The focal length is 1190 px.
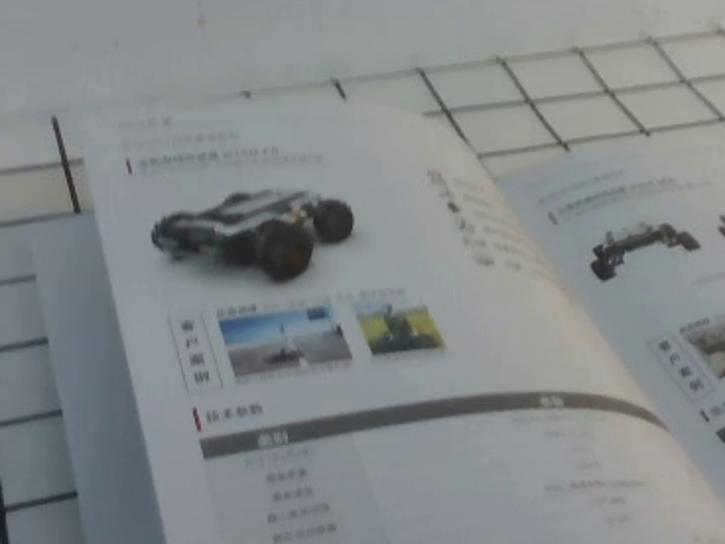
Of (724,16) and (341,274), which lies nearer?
(341,274)

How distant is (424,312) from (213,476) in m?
0.098

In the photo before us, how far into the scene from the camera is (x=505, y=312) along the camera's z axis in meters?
0.411

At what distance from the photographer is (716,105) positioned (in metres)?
0.636

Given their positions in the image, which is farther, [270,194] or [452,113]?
[452,113]

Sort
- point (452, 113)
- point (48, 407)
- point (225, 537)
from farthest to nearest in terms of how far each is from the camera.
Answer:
point (452, 113)
point (48, 407)
point (225, 537)

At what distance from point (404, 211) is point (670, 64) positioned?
0.949 feet

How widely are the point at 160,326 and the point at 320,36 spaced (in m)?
0.277

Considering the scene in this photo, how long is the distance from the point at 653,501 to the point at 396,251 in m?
0.127

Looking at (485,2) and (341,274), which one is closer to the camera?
(341,274)

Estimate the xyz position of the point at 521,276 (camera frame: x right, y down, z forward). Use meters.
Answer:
(0.059, 0.002, 0.437)

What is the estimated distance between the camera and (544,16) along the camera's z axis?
0.659m

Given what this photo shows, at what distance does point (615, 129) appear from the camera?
0.614 meters

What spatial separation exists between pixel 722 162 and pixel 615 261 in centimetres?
10.0

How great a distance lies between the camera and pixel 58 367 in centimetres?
46.2

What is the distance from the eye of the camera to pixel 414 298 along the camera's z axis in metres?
0.406

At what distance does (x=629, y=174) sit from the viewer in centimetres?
54.3

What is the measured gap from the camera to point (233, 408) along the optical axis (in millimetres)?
361

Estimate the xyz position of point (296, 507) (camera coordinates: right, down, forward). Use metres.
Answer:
(-0.018, 0.066, 0.335)

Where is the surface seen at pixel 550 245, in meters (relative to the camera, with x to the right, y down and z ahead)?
(0.082, -0.012, 0.517)

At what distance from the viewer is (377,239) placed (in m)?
0.428

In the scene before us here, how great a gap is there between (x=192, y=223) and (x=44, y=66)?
19.8 centimetres

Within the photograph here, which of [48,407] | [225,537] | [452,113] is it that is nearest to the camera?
[225,537]
